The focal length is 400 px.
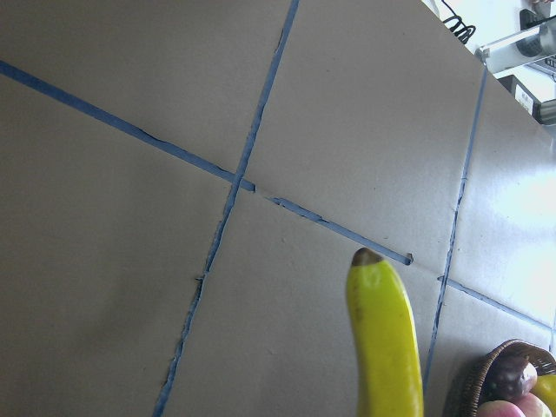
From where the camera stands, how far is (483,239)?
0.70m

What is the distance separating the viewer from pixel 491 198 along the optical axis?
72.2 centimetres

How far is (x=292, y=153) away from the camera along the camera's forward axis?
18.85 inches

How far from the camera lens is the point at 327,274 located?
19.68 inches

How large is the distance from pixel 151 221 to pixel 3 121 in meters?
0.14

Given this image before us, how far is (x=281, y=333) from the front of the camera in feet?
1.50

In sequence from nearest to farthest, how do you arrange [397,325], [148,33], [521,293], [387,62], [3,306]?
[397,325]
[3,306]
[148,33]
[387,62]
[521,293]

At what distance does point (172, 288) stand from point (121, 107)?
0.580 feet

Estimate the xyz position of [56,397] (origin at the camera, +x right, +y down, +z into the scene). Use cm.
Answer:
(-18.2, 15.4, 33.1)

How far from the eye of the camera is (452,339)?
638 millimetres

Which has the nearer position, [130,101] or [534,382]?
[130,101]

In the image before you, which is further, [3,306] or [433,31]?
[433,31]

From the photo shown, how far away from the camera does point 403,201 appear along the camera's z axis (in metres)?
0.59

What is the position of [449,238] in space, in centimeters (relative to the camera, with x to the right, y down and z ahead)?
(27.4, 4.4, 64.6)

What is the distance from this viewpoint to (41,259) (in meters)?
0.33

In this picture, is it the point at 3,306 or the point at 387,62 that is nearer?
the point at 3,306

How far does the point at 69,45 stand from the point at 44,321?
235 millimetres

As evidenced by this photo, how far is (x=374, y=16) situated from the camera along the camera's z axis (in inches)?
22.43

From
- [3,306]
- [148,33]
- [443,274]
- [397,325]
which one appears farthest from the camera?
[443,274]

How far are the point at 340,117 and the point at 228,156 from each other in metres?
0.18

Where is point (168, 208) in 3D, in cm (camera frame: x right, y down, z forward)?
(-10.6, -0.3, 39.2)

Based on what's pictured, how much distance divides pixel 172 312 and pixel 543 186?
0.81 m

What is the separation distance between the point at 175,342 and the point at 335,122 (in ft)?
1.06
